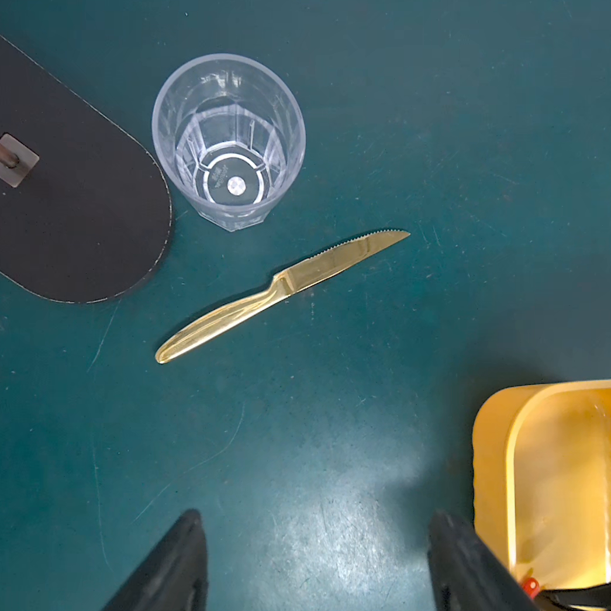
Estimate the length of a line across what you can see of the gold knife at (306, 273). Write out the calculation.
Physical size ≈ 20.5 cm
Endpoints: (156, 351), (391, 229)
Size in the image = sqrt((391 - 156)^2 + (351 - 229)^2) = 265 px
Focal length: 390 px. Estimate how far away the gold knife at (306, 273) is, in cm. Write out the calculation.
Distance = focal length * physical size / size in the image = 390 * 20.5 / 265 = 30.2 cm
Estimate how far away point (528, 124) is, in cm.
35.9
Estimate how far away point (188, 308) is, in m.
0.295
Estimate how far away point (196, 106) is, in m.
0.245
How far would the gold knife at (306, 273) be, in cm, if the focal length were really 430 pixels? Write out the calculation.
Distance = focal length * physical size / size in the image = 430 * 20.5 / 265 = 33.3 cm
